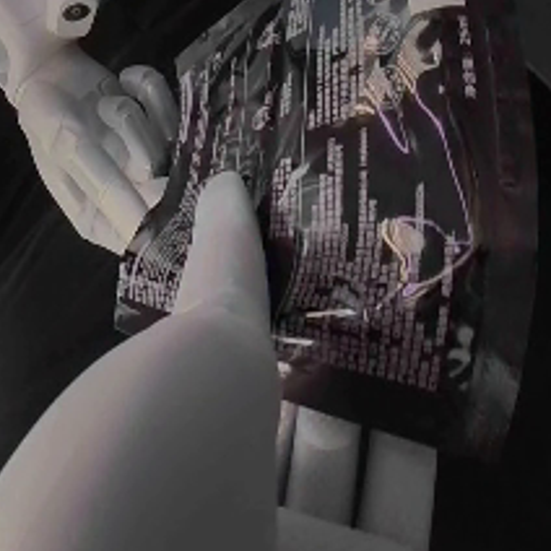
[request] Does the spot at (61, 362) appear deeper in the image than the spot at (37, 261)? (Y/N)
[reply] N
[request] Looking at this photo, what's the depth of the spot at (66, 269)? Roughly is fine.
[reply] Depth: 931 millimeters.
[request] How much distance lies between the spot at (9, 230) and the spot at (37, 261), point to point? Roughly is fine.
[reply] Roughly 276 millimeters in a straight line.
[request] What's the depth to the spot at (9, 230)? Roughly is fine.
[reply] Maybe 1130 millimeters.
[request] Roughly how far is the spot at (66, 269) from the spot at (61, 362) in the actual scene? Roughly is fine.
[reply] Roughly 242 millimeters in a straight line.
